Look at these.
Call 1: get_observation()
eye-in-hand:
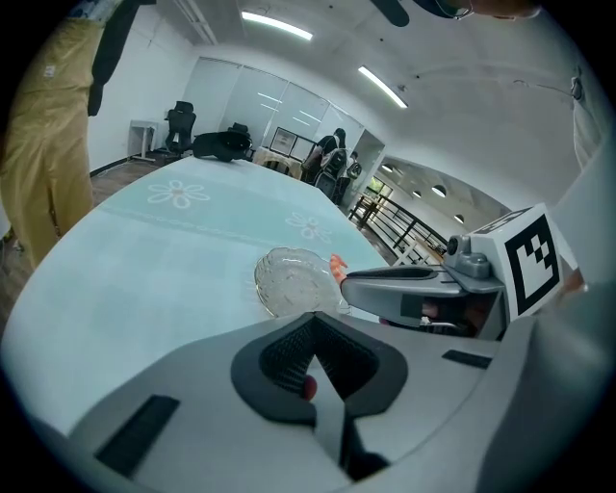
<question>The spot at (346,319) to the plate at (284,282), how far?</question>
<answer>0.13 m</answer>
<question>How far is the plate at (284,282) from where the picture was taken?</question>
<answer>0.21 m</answer>
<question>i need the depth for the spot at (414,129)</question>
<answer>2.77 m</answer>
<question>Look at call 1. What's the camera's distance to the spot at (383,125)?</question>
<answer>3.13 m</answer>
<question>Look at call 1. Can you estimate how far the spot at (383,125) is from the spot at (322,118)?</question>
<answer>1.85 m</answer>
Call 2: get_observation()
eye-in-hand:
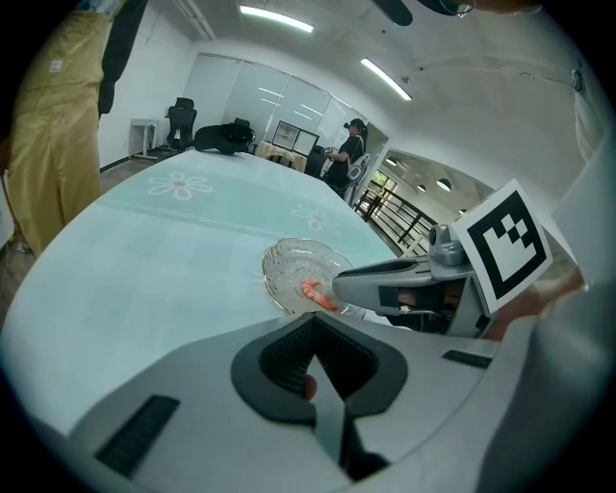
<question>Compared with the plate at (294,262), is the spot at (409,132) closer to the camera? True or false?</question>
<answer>false</answer>
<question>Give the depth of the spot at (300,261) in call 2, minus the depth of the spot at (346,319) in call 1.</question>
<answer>0.13 m</answer>
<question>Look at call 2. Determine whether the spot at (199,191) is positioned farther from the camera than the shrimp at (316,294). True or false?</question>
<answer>true</answer>
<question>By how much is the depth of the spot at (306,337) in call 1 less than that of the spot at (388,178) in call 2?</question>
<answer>4.30 m</answer>
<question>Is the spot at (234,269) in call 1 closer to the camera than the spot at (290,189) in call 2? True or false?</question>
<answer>true</answer>
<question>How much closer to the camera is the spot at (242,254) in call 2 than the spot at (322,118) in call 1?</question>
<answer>2.60 m</answer>
